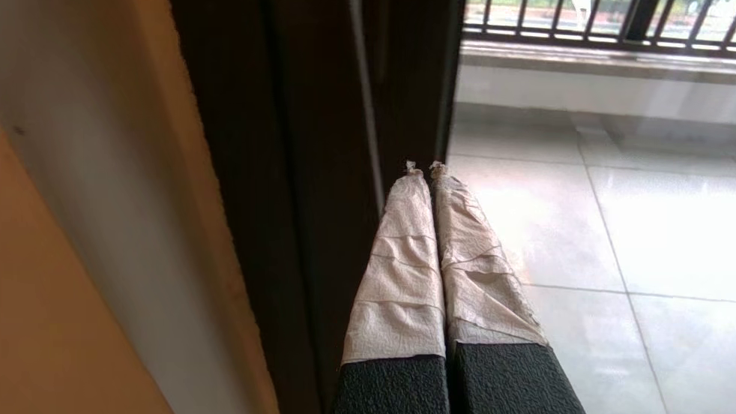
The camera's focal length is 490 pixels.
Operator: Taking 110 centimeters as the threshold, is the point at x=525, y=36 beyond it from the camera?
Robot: yes
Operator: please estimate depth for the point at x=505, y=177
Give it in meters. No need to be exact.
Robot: 1.74 meters
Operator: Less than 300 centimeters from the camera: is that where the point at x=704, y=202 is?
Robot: yes
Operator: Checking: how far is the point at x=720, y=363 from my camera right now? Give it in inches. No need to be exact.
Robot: 48 inches
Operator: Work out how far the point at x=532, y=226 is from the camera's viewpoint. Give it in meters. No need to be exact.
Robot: 1.58 meters
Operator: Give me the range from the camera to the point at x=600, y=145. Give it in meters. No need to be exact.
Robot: 1.85 meters
